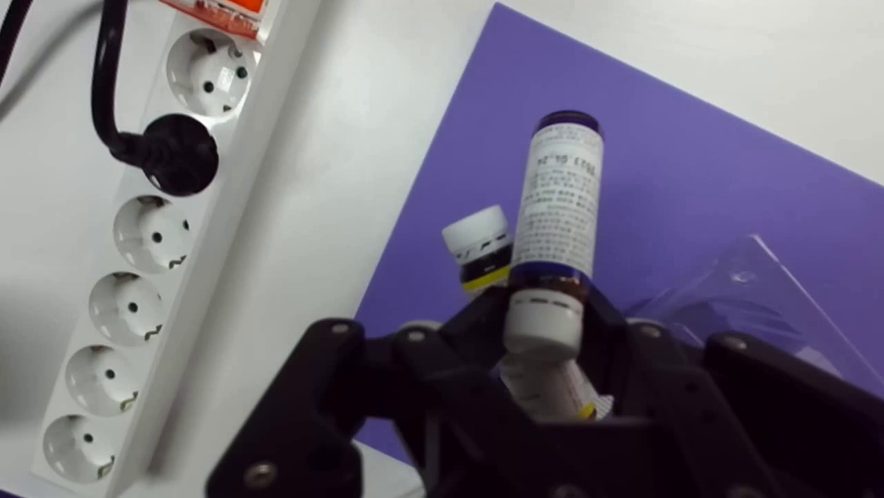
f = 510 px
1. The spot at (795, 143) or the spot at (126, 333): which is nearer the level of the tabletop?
The spot at (795, 143)
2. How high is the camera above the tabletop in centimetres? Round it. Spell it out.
Twenty-eight centimetres
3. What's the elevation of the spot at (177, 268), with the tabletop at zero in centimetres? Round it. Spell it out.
Four centimetres
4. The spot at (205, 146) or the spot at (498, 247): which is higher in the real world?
The spot at (498, 247)
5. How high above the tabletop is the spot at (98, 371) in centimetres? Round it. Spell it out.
Three centimetres
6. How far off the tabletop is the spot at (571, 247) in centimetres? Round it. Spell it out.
Fourteen centimetres
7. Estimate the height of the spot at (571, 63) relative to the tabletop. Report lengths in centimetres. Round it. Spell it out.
Zero centimetres
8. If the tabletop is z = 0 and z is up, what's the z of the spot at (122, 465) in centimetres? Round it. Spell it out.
Three centimetres
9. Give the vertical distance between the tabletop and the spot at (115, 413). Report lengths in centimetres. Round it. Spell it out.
Three centimetres
